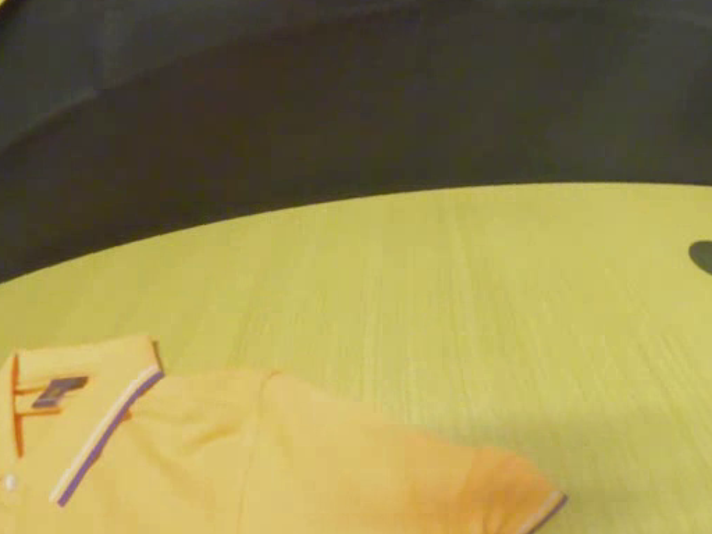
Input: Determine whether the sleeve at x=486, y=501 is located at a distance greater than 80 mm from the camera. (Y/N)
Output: Y
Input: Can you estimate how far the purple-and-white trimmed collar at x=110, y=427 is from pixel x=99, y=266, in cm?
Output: 25.8
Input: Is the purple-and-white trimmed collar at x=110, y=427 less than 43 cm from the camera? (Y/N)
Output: Y
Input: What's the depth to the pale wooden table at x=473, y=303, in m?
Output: 0.240
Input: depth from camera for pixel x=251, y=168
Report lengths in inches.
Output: 15.9
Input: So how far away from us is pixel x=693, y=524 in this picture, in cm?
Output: 10.2
